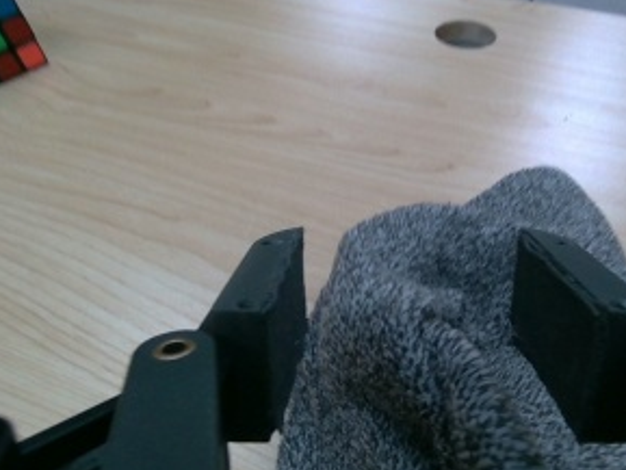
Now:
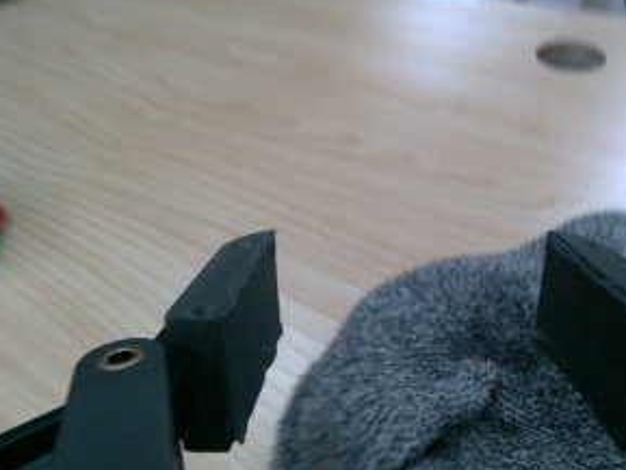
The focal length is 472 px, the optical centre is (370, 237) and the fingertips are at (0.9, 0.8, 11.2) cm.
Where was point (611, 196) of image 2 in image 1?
[500, 158]
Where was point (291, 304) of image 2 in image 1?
[218, 274]
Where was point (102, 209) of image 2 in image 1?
[15, 199]
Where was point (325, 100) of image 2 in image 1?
[238, 83]
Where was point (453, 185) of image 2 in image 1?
[362, 156]
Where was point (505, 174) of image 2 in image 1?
[408, 143]
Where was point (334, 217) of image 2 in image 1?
[253, 192]
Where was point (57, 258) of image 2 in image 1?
out of view
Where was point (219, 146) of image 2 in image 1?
[134, 130]
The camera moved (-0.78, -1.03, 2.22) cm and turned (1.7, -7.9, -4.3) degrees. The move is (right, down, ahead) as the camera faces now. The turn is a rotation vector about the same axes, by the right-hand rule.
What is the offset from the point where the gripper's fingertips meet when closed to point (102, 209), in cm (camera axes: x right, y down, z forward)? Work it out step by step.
Same point in image 1: (15, 199)
Lens distortion: small
With the camera's turn undone = (15, 199) rotated by (-1.7, 7.9, 4.3) degrees = (111, 194)
Disparity in y = 194 - 209 = -15 px
Pixels from centre = 194 - 237 = -43 px
Depth = (focal length × move down - pixels from centre × move ahead) / disparity = (472 × (-1.03) - (-43) × 2.22) / (-15) = (-486.16 - (-95.46)) / (-15) = -390.7 / (-15) = 26.0 cm
Right of the camera = (x - centre x) × depth / focal length = (102 - 370) × 26.0 / 472 = -14.8 cm
Down from the camera = (y - centre y) × depth / focal length = (209 - 237) × 26.0 / 472 = -1.5 cm
From the fingertips = (right, down, depth) - fingertips = (-14.8, -1.5, 26.0) - (0.9, 0.8, 11.2) = (-15.7, -2.3, 14.8) cm
Between the fingers? no
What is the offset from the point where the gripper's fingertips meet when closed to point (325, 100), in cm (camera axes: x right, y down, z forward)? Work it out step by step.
Same point in image 1: (238, 83)
Lens distortion: small
With the camera's turn undone = (238, 83) rotated by (-1.7, 7.9, 4.3) degrees = (318, 95)
Disparity in x = 318 - 325 = -7 px, too small to triangulate
Estimated depth ≈ 32.0 cm
Right of the camera = (x - centre x) × depth / focal length = (325 - 370) × 32.0 / 472 = -3.1 cm
Down from the camera = (y - centre y) × depth / focal length = (100 - 237) × 32.0 / 472 = -9.3 cm
From the fingertips = (right, down, depth) - fingertips = (-3.1, -9.3, 32.0) - (0.9, 0.8, 11.2) = (-4.0, -10.1, 20.8) cm
Between the fingers? no
